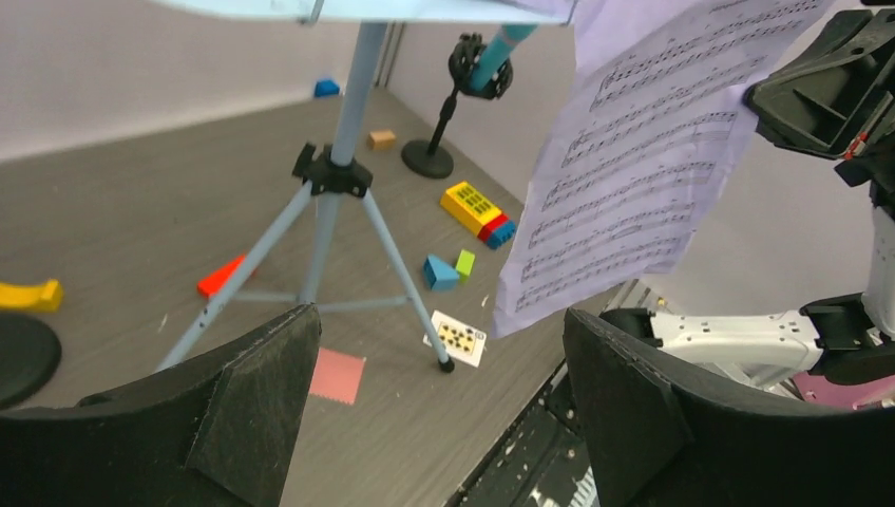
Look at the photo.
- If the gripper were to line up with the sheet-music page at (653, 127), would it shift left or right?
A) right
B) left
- A)
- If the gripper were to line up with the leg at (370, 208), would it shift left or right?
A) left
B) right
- A)
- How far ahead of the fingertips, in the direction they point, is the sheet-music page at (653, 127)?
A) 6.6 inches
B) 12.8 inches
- A)
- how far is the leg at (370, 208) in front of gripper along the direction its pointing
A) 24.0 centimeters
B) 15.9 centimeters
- A)
